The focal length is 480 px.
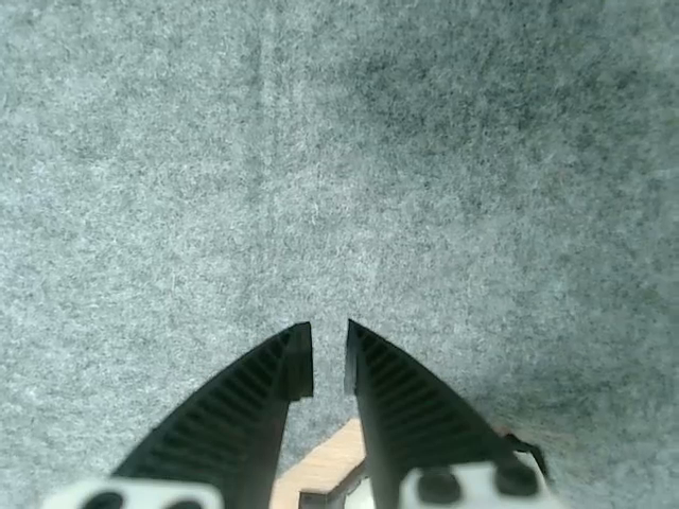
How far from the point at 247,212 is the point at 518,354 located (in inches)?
5.21

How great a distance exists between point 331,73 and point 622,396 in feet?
0.62

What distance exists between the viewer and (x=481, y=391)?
0.717ft

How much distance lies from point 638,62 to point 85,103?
20.0 centimetres

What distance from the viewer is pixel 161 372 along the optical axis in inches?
8.65

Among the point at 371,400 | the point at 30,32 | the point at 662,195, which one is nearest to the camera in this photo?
the point at 371,400

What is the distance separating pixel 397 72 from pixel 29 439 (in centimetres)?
23.9

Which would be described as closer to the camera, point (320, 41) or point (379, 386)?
point (379, 386)

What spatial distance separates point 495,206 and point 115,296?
0.16 meters

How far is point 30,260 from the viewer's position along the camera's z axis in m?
0.20

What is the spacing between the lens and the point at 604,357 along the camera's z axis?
0.697 ft

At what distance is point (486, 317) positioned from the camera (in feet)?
0.68

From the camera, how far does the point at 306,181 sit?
0.613 feet

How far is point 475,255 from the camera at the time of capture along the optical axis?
198 millimetres

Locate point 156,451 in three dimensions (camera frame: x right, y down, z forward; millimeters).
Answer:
(-32, 34, 85)

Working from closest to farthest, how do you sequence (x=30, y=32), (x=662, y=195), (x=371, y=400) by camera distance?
1. (x=371, y=400)
2. (x=30, y=32)
3. (x=662, y=195)

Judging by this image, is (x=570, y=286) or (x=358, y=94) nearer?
(x=358, y=94)

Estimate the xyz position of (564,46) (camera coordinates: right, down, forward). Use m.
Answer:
(0.080, -0.074, 0.170)

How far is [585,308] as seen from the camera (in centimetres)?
20.7

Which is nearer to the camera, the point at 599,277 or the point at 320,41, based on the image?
the point at 320,41

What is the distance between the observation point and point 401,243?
0.639ft

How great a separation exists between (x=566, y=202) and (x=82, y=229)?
194 mm

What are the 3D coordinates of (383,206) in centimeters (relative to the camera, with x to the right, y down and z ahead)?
(1.8, -2.0, 18.9)
